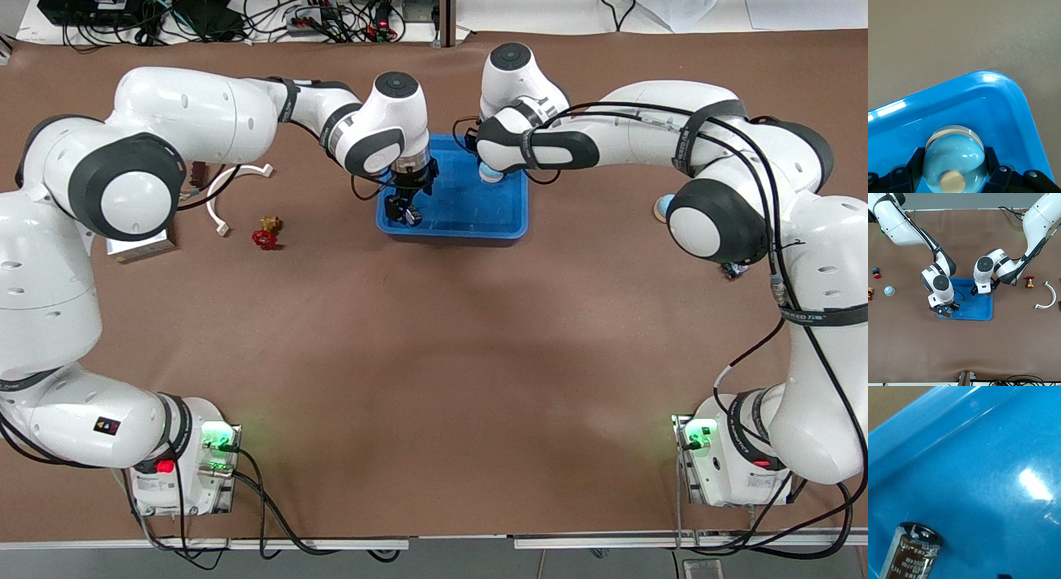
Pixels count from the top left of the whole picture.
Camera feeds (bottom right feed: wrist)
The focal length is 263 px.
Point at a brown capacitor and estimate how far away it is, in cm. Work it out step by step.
Pixel: (909, 566)
Opposite edges: (886, 558), (929, 574)
Apparent size = √((929 − 886)² + (574 − 558)²) = 46 px
True size ≈ 2.8 cm
Distance from the camera = focal length × true size / apparent size = 263 × 2.8 / 46 = 16.0 cm
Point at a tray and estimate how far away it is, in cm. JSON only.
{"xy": [920, 426], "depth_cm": 13.2}
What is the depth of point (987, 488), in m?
0.165
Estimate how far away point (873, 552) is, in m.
0.179
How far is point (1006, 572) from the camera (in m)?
0.177
